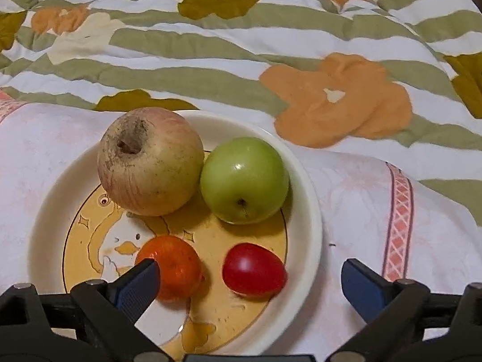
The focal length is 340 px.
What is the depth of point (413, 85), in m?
0.542
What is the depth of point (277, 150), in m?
0.224
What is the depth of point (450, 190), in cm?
41.8
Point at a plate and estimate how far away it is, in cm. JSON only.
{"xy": [306, 196], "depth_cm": 20.1}
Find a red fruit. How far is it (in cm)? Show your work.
Position in the image: (253, 270)
Endpoints: (224, 260), (284, 286)
Apparent span = √((284 - 224)² + (286 - 260)²) = 65 px
True span ≈ 3.7 cm
Depth = focal length × true span / apparent span = 340 × 3.7 / 65 = 19.4 cm
